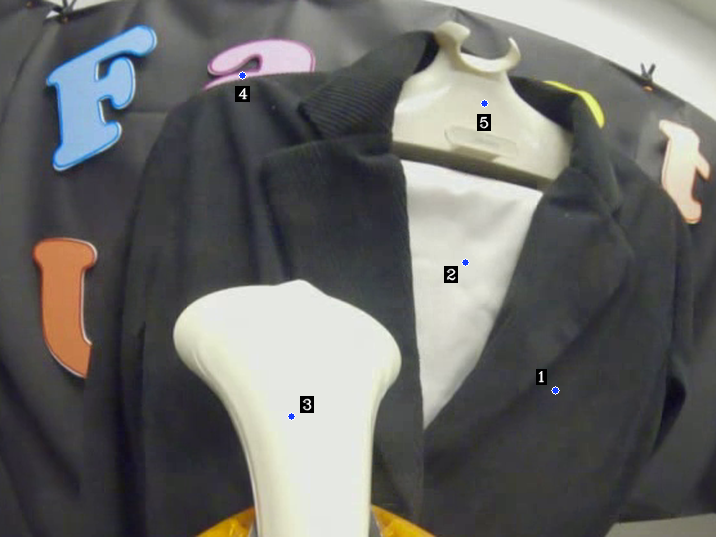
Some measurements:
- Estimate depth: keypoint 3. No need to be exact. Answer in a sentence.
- I'd say 12 cm.
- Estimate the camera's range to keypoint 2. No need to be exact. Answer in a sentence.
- Keypoint 2 sits about 22 cm away.
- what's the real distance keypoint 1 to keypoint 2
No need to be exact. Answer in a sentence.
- It comes to 10 cm.
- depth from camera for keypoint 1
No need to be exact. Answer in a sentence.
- The depth is 21 cm.
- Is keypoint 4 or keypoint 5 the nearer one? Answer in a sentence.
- The closer one is keypoint 5.
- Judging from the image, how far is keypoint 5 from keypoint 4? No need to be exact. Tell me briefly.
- Best guess: 55 cm.
